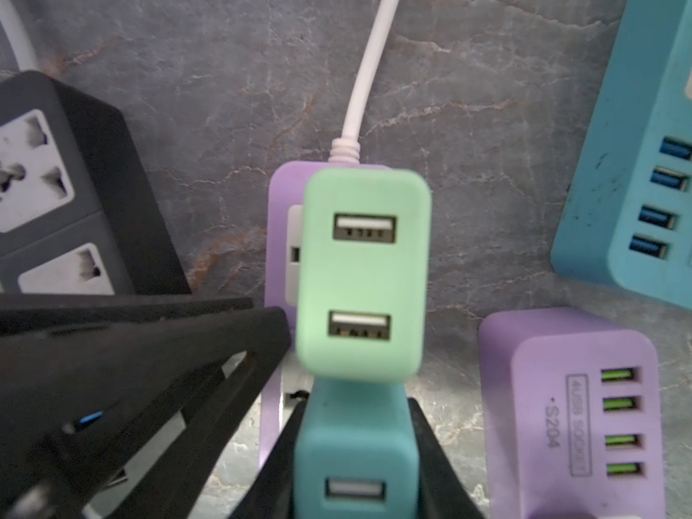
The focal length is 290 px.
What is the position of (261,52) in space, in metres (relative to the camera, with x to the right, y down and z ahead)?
(-0.038, -0.088, 0.131)

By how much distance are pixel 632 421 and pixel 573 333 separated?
0.114 feet

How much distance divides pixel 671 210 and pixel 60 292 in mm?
218

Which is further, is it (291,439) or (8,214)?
(8,214)

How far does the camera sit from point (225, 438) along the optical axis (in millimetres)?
86

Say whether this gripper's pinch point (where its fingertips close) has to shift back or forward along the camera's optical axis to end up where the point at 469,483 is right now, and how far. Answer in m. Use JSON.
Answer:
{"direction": "forward", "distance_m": 0.041}

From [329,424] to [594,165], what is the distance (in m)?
0.132

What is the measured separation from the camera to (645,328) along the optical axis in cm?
12.6

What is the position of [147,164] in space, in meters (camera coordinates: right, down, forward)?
(-0.093, -0.042, 0.139)

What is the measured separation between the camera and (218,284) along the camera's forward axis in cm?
14.0

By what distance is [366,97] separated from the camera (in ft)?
0.405

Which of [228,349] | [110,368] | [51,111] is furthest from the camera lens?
[51,111]

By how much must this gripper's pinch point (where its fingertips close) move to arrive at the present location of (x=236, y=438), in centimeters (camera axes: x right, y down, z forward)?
(-5.4, 3.3, 4.9)

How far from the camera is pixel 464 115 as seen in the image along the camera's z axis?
0.126 metres

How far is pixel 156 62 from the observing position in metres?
0.135

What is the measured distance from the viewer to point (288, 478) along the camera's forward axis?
0.066 metres

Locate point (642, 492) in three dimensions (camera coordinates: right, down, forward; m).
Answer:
(0.103, 0.076, 0.101)

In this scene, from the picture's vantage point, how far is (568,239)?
0.117m

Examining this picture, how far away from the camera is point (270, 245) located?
10.5cm

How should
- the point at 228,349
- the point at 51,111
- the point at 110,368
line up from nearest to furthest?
the point at 110,368, the point at 228,349, the point at 51,111

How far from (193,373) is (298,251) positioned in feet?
0.178

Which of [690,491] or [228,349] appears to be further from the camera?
[690,491]

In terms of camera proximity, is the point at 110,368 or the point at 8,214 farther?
the point at 8,214

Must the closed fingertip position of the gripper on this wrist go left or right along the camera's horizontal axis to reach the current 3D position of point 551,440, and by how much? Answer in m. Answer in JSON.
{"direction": "right", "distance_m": 0.070}

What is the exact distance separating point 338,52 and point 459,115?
0.197ft

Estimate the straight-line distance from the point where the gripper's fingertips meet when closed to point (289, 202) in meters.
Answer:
0.070

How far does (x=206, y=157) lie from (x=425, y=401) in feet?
0.480
